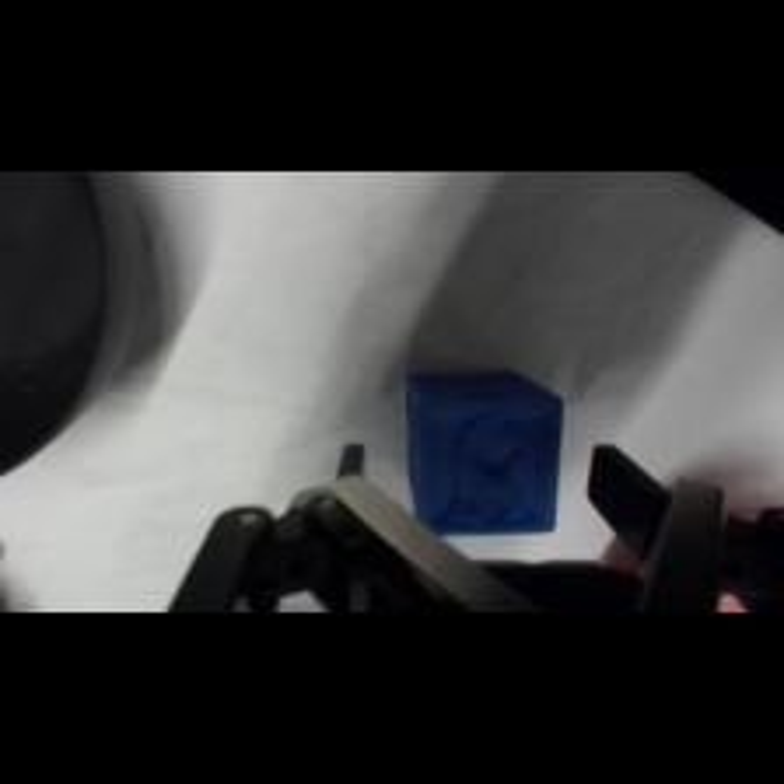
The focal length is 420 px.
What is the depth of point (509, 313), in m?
0.199
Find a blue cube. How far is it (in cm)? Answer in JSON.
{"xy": [484, 449], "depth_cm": 16.0}
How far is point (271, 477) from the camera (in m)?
0.212
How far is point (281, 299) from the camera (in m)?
0.195
